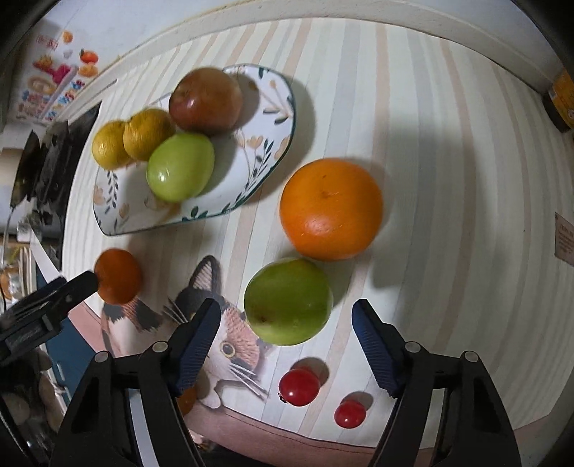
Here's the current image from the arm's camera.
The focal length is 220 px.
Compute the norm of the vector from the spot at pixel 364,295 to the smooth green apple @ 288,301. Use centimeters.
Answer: 7.2
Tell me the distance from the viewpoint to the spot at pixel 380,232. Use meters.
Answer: 0.153
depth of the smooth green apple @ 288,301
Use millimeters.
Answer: 110
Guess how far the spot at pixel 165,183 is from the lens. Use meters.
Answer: 0.147
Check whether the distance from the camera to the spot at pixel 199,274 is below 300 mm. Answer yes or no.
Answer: yes
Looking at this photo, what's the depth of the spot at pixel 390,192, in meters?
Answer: 0.152
